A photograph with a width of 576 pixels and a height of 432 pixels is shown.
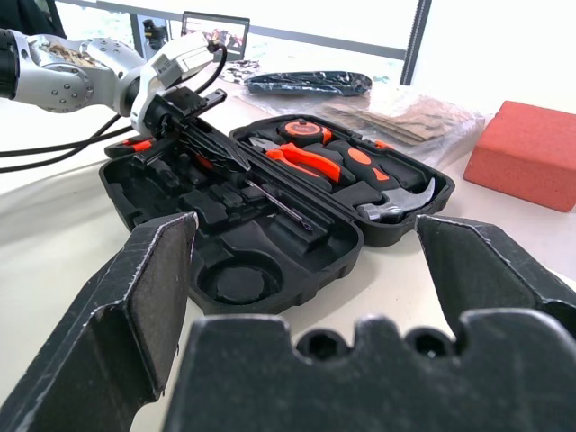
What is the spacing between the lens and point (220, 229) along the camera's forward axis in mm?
297

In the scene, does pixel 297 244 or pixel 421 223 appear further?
pixel 297 244

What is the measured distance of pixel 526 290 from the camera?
6.0cm

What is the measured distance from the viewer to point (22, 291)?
9.82 inches

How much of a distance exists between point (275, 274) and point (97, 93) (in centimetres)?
25.5

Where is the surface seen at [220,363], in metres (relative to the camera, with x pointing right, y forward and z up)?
(-0.008, 0.045, -0.020)

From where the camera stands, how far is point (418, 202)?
1.096 ft

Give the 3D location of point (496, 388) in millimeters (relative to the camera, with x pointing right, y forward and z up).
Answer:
(25, 41, -21)

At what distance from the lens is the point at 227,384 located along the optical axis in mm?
43

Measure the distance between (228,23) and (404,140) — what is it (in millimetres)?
771

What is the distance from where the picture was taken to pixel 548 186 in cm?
38.3

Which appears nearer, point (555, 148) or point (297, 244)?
point (297, 244)

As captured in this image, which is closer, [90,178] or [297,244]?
[297,244]

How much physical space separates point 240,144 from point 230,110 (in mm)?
218

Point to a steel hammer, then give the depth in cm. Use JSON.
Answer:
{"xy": [396, 202], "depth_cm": 33.2}

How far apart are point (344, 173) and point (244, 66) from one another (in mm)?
568

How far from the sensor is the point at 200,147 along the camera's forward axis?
0.346 metres

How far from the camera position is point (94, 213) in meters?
0.328
